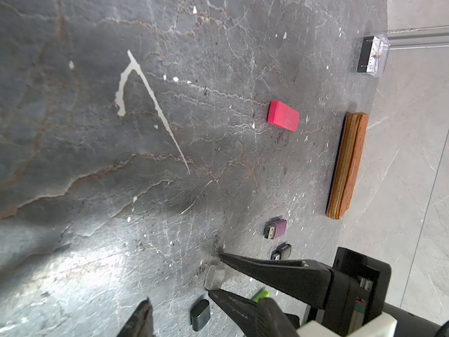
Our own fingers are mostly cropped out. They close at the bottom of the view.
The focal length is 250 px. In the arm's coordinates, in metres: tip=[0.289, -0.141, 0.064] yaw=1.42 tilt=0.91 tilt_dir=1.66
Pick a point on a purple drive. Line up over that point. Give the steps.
Purple drive: pixel (276, 228)
Going straight down, the gripper lands at: (128, 264)
Error right in the picture ~ 0.175 m
Error up in the picture ~ -0.049 m (measured in the arm's xy plane; from this camera angle, the point appears above the landing spot)
Picture right, in the arm's axes = (cos(yaw), sin(yaw)) = (cos(1.42), sin(1.42)) = (0.150, 0.989)
Picture up, in the arm's axes = (-sin(yaw), cos(yaw)) = (-0.989, 0.150)
Move = error right * picture right + error up * picture up = 0.175 * (0.150, 0.989) + (-0.049) * (-0.989, 0.150) = (0.075, 0.166) m
New position = tip + move = (0.289, -0.141) + (0.075, 0.166) = (0.364, 0.025) m
Length of the move = sqrt(0.075**2 + 0.166**2) = 0.182 m
Lined up already (within 0.02 m)? 0.182 >= 0.02, so no
